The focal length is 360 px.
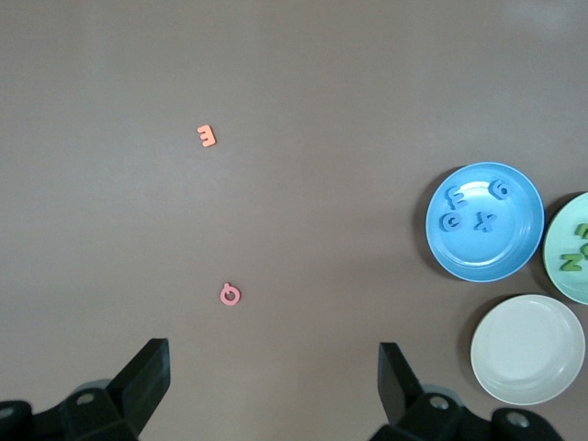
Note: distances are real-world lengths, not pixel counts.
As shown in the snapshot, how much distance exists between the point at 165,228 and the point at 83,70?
0.284 meters

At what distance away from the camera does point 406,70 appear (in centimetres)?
57.8

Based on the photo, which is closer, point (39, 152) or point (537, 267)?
point (39, 152)

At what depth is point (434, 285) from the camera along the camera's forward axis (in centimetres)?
61.6

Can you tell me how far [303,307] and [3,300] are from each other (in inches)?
20.16

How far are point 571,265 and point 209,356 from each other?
2.116ft

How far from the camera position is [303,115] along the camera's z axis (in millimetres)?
581

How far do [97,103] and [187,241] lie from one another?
26.5cm

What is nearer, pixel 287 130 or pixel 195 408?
pixel 287 130

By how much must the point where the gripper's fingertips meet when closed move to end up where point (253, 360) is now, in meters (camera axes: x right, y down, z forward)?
(-0.066, 0.176, 0.458)

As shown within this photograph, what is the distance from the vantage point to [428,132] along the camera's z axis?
1.932 feet

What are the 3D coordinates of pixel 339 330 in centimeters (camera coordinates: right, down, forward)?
(7.4, 18.4, 62.0)

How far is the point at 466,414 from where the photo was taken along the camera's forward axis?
4.13 inches

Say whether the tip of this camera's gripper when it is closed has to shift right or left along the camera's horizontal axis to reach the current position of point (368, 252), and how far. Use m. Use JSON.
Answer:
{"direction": "right", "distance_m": 0.133}

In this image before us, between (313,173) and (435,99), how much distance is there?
0.235m

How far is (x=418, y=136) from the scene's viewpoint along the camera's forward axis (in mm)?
589

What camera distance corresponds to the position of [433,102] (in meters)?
0.584

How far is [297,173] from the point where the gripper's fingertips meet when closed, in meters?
0.451

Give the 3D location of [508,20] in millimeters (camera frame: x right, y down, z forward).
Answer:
(344, -331, 574)

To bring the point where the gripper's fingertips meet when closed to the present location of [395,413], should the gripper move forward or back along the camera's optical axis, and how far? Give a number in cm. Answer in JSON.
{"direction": "back", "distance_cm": 4.3}

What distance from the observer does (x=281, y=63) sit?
1.878 feet

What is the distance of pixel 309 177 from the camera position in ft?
1.943

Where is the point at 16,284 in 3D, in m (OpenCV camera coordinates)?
(-0.477, 0.102, 0.599)

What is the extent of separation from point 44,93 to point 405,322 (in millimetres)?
711
